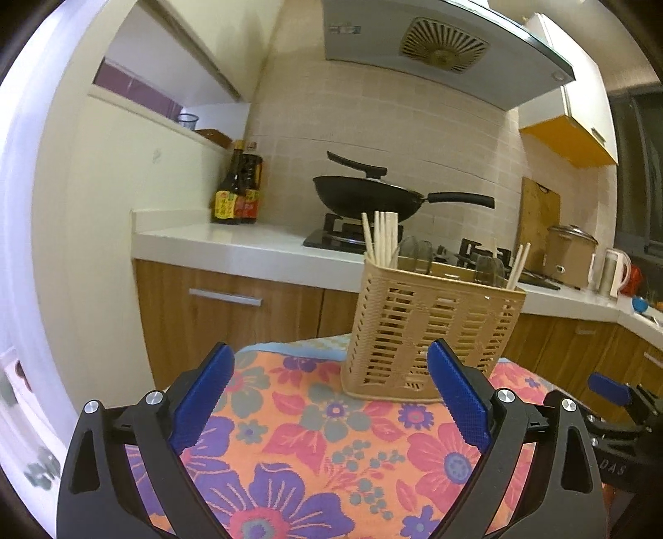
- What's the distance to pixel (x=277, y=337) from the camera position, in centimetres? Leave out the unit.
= 45.1
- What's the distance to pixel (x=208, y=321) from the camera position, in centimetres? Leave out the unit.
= 44.4
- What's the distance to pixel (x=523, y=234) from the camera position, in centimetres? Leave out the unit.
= 93.7
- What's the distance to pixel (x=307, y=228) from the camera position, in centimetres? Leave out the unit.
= 98.0
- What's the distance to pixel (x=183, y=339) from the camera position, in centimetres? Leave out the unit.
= 45.8
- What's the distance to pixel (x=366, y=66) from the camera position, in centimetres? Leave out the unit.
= 80.9
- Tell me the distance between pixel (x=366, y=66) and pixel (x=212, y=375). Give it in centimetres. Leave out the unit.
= 119.2
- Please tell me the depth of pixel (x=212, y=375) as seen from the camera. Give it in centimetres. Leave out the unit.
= 8.6
